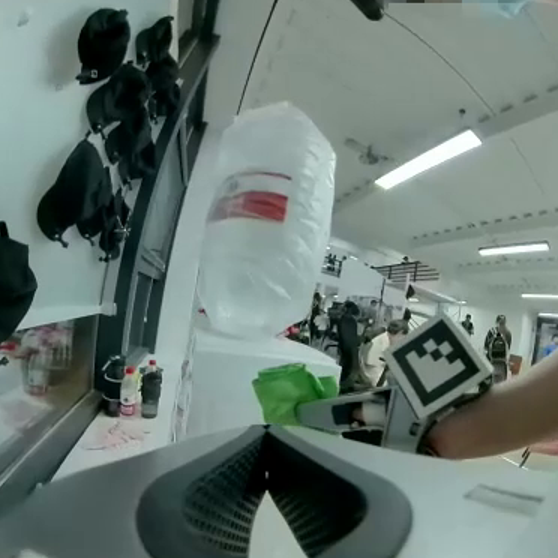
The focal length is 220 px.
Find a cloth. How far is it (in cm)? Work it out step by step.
Pixel: (282, 387)
Endpoints: (260, 403), (334, 379)
Span in the image = √((334 − 260)² + (403 − 379)²) = 78 px
Physical span ≈ 9.1 cm
Distance = focal length × physical span ÷ span in the image = 220 × 9.1 ÷ 78 = 25.7 cm
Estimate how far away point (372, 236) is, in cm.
434.3
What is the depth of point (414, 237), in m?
3.935
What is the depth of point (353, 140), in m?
2.018
